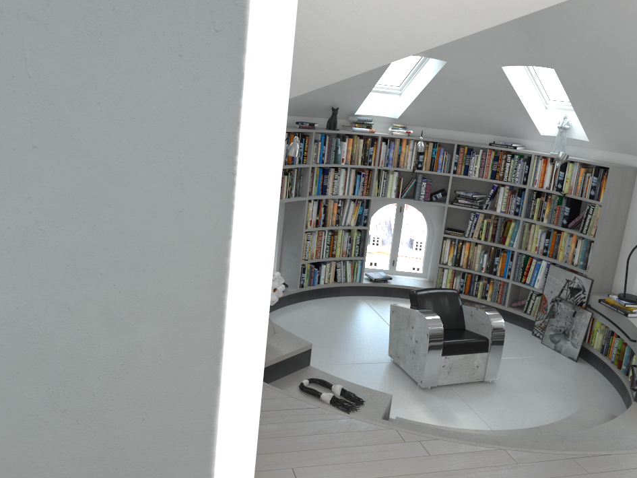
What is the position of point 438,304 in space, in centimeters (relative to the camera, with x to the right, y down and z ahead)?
(116, 63, 579)

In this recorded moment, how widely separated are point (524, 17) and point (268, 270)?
13.6 feet

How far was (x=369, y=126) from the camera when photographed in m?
7.06

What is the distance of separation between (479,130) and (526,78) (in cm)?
103

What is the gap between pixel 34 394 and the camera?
2.07 meters

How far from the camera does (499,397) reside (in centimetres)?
536

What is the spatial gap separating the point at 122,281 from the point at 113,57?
742mm

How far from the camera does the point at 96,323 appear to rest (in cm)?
206

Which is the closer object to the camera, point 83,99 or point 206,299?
point 83,99

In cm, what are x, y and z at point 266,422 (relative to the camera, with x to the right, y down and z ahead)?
(-28, 100, 330)

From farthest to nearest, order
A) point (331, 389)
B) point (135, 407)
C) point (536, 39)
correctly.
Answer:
point (536, 39) > point (331, 389) > point (135, 407)

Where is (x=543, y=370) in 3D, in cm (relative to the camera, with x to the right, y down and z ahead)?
(224, 131, 600)

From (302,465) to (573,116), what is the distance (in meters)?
5.30

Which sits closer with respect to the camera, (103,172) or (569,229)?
(103,172)

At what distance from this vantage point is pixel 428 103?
6969 millimetres

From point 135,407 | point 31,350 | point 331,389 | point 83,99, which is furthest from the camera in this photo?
point 331,389

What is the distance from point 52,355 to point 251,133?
1017 millimetres

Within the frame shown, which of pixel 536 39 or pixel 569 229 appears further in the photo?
pixel 569 229

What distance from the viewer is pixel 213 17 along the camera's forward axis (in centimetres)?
190

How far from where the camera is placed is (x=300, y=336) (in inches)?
244

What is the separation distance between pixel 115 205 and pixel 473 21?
211 centimetres

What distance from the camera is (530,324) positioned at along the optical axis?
277 inches

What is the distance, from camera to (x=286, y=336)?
14.6ft
